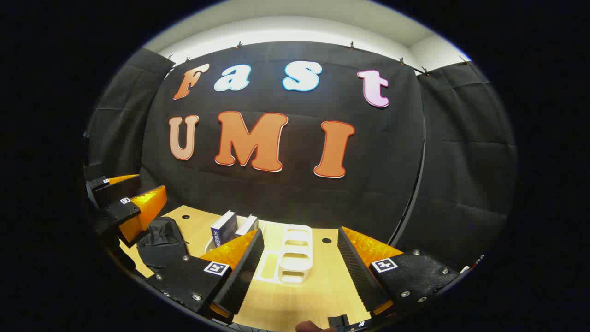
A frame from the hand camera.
- Could you estimate how far the point at column 262, row 95 is from the camera, in cm?
- about 62.3 centimeters
- Does the shelf near column 295, row 253 or the point at column 209, row 205 sit farther from the camera?
- the point at column 209, row 205
- camera to the point at column 357, row 223 distance pls
Answer in cm.
- about 79.8 centimeters
- Give me the depth of the point at column 274, row 216. Answer in cm.
- about 79.5 centimeters
- How distant is the shelf near column 295, row 253 from the point at column 274, row 216, in cm?
- about 40.4 centimeters
